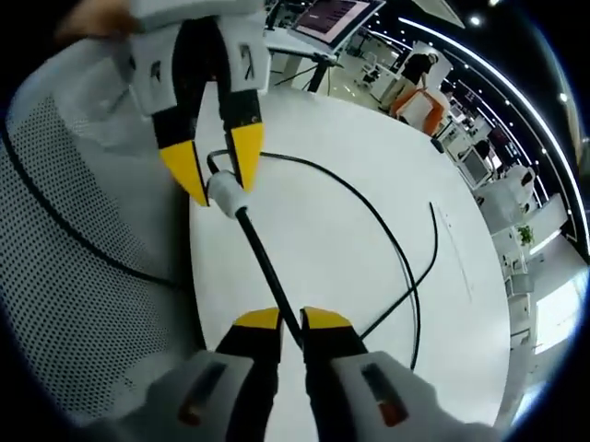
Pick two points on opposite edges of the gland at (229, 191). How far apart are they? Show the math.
Actual span ≈ 1.9 cm
Edges: (216, 205), (238, 183)
Span in the image = √((238 - 216)² + (205 - 183)²) = 31 px
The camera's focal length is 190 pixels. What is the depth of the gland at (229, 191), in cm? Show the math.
Depth = focal length · actual span / span in the image = 190 · 1.9 / 31 = 11.6 cm
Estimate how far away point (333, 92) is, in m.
2.737
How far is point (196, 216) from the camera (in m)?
0.215
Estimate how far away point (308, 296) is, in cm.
21.5
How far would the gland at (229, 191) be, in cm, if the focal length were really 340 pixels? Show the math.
Depth = focal length · actual span / span in the image = 340 · 1.9 / 31 = 20.8 cm
